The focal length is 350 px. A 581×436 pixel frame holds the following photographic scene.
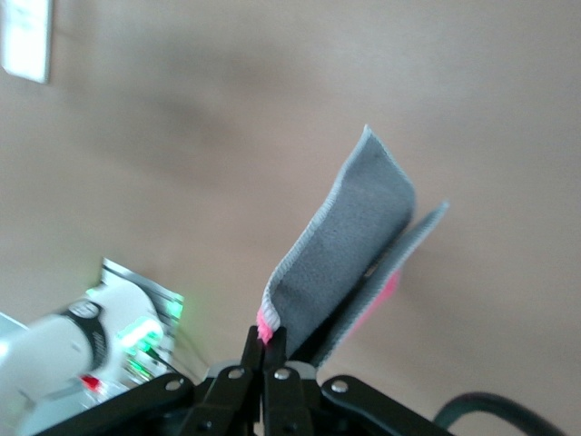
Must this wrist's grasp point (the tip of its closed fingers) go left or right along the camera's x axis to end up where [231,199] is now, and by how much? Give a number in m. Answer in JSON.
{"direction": "left", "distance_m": 0.094}

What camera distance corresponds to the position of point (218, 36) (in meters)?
0.562

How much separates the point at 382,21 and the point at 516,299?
0.432 metres

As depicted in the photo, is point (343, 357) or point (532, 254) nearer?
point (532, 254)

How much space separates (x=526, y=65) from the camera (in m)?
0.439

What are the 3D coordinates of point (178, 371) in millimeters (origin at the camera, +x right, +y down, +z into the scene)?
(-235, 313, 717)

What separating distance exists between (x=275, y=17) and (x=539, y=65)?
0.365m

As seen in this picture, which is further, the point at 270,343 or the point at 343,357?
the point at 343,357

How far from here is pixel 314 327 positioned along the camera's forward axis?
212 millimetres

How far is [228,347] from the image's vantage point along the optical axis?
0.666m

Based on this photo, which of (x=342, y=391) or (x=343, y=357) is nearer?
(x=342, y=391)

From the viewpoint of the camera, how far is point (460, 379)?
0.536 metres

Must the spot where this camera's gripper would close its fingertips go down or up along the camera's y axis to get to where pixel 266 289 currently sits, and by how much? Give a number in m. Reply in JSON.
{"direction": "up", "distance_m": 0.025}

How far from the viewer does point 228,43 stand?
21.99 inches

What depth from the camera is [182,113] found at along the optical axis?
23.92 inches

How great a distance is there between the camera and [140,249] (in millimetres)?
692

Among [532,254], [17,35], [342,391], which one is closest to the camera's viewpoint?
[342,391]

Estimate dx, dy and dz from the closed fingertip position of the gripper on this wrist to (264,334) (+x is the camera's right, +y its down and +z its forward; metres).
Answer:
(-0.001, -0.011, -0.016)

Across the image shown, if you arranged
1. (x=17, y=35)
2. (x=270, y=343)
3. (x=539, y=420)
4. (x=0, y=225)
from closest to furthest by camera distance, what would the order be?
1. (x=270, y=343)
2. (x=539, y=420)
3. (x=17, y=35)
4. (x=0, y=225)

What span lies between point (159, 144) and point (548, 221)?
2.042 ft

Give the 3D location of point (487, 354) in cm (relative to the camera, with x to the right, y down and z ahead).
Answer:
(28.9, 20.1, 51.8)

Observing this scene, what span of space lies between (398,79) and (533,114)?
17.6 cm

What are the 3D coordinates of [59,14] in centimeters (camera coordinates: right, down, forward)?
(-43.9, -38.6, 65.5)

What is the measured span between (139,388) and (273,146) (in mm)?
488

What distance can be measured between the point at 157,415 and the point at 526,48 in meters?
0.543

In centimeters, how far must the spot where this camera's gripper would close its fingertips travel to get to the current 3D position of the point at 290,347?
3.8

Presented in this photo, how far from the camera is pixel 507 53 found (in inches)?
17.41
